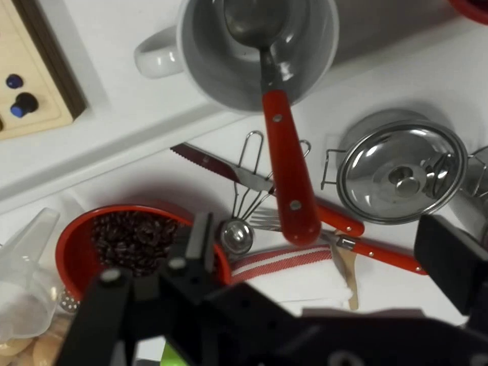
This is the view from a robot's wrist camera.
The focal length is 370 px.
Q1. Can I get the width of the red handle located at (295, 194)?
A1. 1.5 cm

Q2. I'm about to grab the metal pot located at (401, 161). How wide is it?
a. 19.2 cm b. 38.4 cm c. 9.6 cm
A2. c

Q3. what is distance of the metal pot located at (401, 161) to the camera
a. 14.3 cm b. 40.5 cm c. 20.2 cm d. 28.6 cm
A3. d

